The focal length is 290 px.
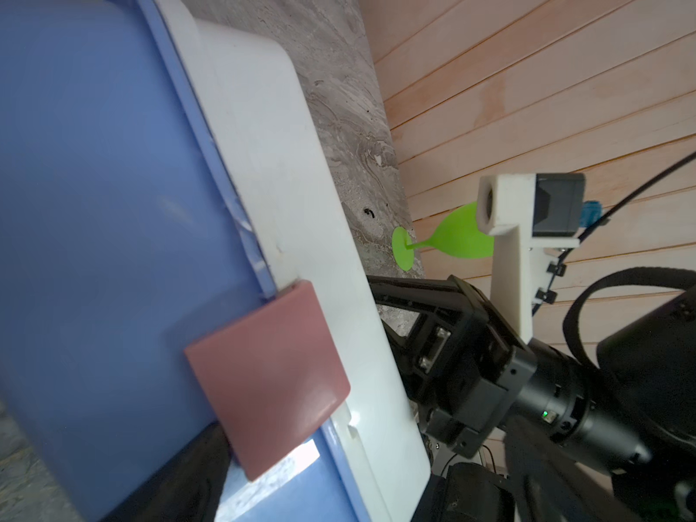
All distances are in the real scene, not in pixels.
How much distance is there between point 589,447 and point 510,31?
1.836 ft

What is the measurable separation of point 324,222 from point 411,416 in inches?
4.65

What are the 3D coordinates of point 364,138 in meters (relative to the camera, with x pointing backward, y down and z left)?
(-0.482, -0.186, -0.028)

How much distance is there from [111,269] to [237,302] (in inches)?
1.34

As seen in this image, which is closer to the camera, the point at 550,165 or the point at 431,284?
the point at 431,284

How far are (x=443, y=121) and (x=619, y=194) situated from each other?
1.018 feet

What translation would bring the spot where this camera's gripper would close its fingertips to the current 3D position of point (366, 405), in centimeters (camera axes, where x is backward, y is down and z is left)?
(-4.6, 1.2, -0.4)

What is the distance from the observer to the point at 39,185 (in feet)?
0.259

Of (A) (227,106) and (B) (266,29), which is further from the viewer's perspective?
(B) (266,29)

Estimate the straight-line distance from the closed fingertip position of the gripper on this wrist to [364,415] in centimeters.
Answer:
4.6

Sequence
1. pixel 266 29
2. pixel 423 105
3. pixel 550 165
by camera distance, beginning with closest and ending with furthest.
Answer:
pixel 266 29 < pixel 550 165 < pixel 423 105

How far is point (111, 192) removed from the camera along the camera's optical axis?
8.7 centimetres

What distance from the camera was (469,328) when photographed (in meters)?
0.158

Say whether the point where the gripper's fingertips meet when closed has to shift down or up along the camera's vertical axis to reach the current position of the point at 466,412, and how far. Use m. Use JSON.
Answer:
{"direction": "down", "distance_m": 0.019}

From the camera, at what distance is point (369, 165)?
0.480 metres

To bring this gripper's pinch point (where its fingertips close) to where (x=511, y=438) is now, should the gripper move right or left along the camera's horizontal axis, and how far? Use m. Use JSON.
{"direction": "right", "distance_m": 0.045}

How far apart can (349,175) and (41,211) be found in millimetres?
380

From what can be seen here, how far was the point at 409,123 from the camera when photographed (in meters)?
0.600

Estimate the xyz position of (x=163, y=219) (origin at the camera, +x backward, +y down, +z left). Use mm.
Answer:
(-93, -12, 56)

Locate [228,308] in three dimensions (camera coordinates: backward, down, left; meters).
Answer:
(-0.099, 0.015, 0.039)

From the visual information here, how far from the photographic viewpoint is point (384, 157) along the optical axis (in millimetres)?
522

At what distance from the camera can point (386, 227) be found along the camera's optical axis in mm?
491

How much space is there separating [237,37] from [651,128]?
561mm

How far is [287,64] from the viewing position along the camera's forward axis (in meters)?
0.141

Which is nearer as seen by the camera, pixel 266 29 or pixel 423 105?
pixel 266 29

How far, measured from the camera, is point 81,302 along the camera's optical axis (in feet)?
0.259

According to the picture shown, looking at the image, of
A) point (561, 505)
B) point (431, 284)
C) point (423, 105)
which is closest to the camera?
point (561, 505)
